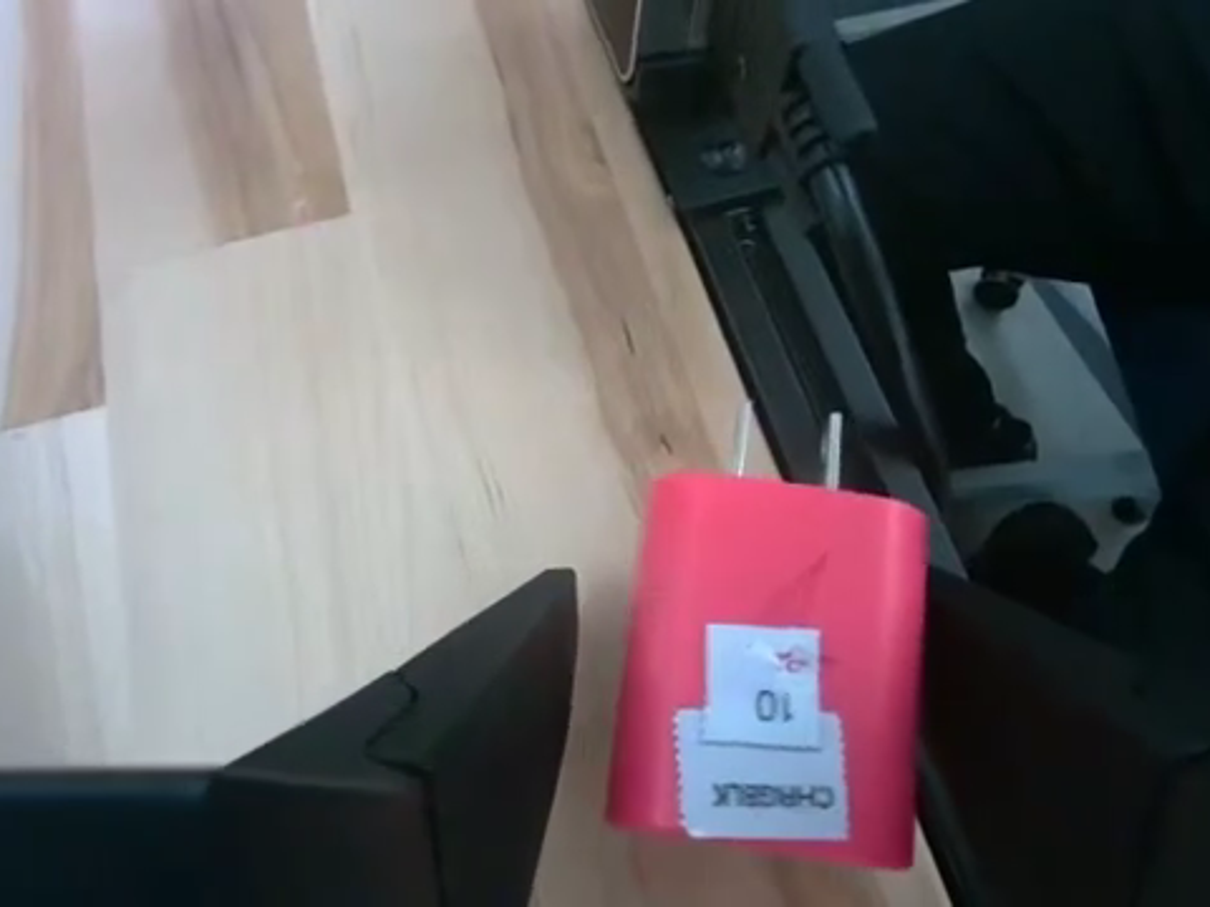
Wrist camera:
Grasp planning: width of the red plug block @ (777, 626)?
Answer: About 3.3cm
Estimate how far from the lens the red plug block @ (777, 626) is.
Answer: About 9.3cm
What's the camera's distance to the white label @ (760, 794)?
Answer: About 8.7cm
